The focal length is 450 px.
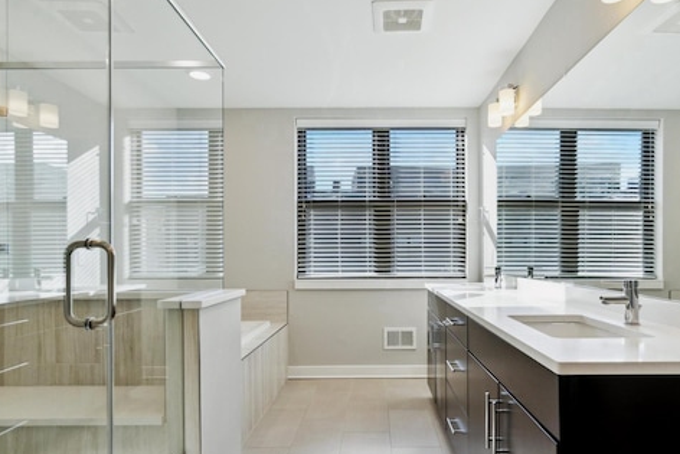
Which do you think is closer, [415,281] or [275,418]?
[275,418]

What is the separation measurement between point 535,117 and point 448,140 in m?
1.53

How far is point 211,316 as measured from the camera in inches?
73.5

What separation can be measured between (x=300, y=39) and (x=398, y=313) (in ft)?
7.69

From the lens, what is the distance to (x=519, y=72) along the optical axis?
2.96 metres

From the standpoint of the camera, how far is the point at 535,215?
103 inches

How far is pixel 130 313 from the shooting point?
63.3 inches

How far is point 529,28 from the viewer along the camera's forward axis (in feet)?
8.70

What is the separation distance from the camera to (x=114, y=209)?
1596 mm

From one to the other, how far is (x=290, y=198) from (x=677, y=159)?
10.3 feet

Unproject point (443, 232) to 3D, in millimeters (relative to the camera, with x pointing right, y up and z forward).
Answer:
(953, -57, 4091)

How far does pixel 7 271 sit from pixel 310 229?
9.67 feet

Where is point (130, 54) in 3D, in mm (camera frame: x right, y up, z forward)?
(-747, 618, 1741)

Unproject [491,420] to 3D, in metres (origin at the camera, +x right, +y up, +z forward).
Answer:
(0.51, -0.65, 1.44)

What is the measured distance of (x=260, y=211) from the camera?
4.15 m

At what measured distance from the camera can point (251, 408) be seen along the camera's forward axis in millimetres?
2793

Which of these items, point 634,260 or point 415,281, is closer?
point 634,260

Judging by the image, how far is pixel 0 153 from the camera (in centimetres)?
129

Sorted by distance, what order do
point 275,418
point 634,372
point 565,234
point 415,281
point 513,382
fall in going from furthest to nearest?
point 415,281
point 275,418
point 565,234
point 513,382
point 634,372

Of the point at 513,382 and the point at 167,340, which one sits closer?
the point at 513,382

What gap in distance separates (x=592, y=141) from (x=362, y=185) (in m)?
2.36

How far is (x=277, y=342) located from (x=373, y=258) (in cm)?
115

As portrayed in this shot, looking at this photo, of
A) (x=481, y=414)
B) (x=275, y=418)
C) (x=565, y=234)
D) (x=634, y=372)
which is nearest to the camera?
(x=634, y=372)
